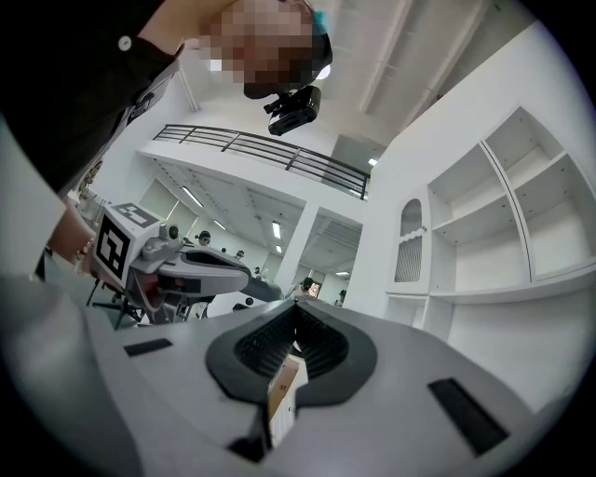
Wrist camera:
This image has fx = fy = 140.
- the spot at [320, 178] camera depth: 2.7 m
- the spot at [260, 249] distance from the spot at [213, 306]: 5.0 m
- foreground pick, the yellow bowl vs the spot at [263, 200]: No yellow bowl in view
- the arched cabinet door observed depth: 0.7 m
